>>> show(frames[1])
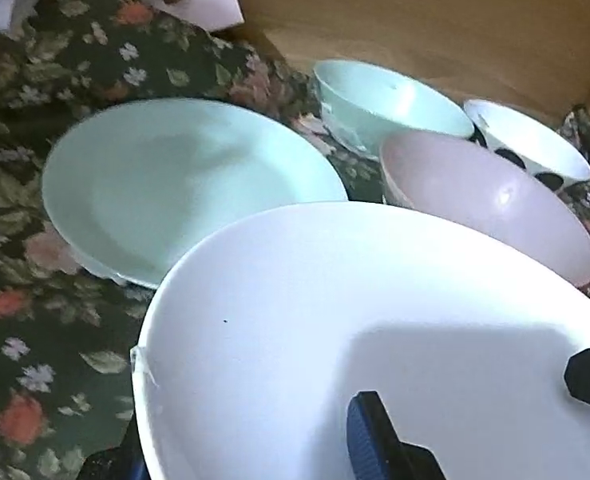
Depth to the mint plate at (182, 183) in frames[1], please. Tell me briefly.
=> 30.1 cm from the camera.
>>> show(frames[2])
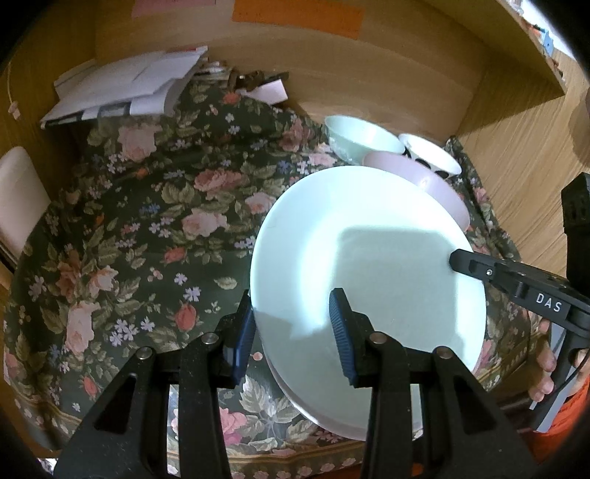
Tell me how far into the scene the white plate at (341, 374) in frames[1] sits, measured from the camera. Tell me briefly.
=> I'd estimate 13.6 cm.
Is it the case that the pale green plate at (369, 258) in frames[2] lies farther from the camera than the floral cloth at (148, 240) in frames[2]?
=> No.
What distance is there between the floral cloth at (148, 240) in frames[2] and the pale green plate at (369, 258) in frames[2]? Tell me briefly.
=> It's about 20.2 cm.
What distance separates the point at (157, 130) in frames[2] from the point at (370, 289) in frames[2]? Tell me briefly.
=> approx 27.7 cm
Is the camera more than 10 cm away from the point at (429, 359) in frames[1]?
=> Yes.
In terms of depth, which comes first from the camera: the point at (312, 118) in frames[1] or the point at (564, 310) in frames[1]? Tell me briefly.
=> It looks like the point at (564, 310) in frames[1] is nearer.
